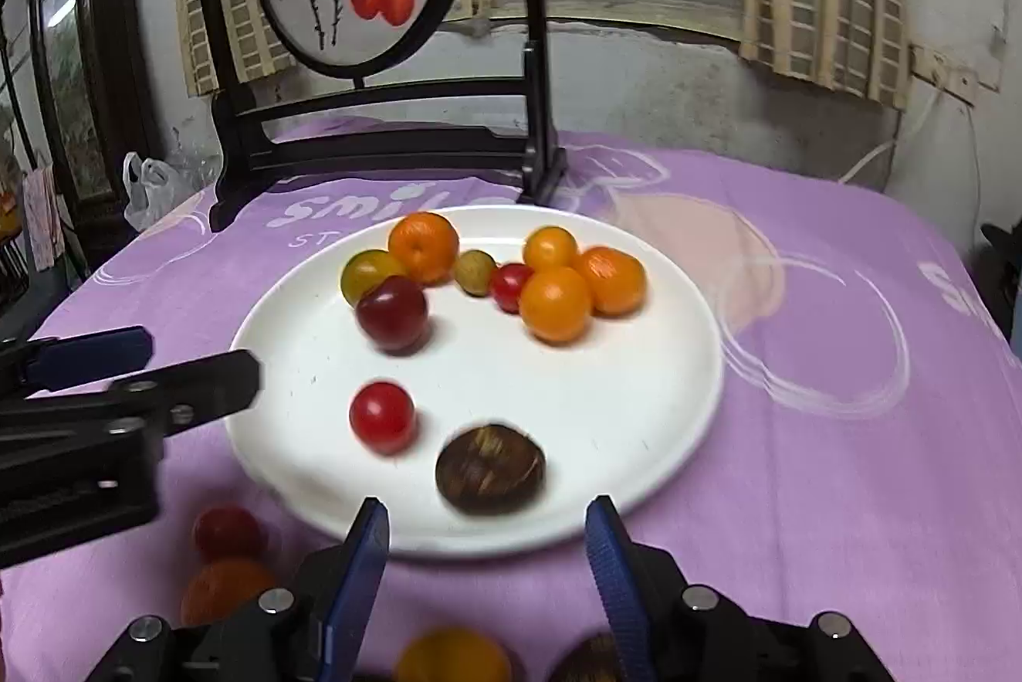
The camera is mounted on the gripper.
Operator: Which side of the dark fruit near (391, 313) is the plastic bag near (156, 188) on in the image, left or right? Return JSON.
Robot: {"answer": "left"}
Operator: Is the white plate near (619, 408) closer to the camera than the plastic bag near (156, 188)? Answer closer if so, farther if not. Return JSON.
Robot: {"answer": "closer"}
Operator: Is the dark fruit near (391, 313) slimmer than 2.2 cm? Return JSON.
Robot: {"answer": false}
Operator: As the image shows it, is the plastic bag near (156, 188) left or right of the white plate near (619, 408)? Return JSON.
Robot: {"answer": "left"}
